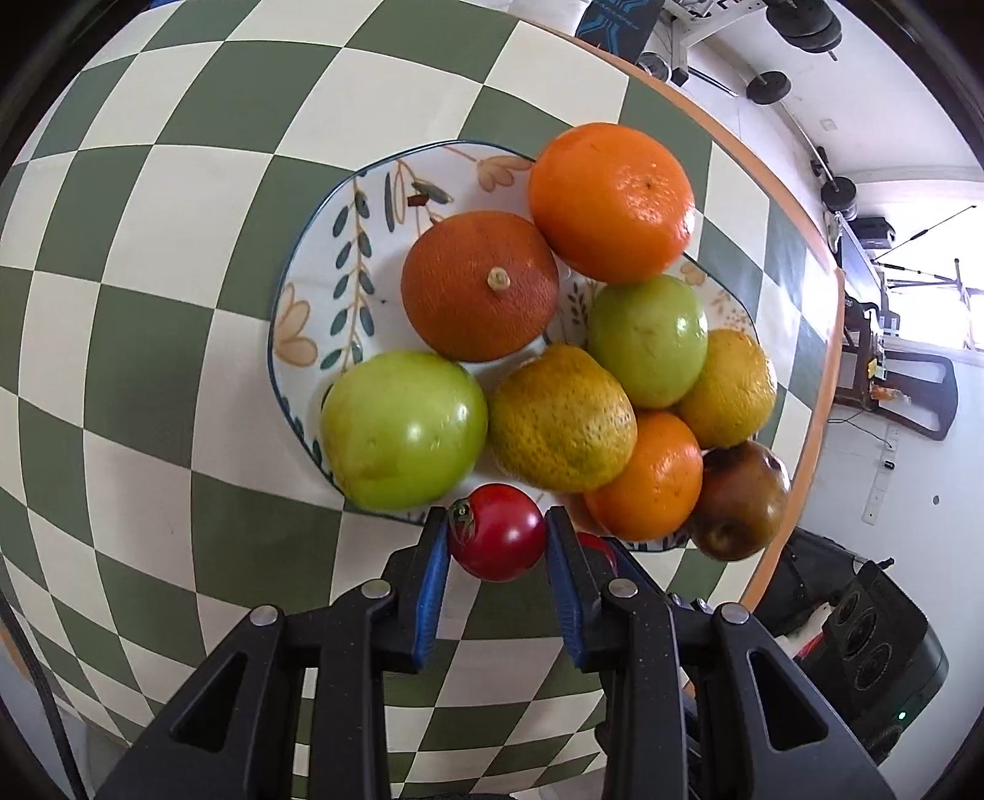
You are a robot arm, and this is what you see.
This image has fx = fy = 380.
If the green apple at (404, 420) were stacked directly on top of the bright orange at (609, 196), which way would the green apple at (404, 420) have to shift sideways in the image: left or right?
right
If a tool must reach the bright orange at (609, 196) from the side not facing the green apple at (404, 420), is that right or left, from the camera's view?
right
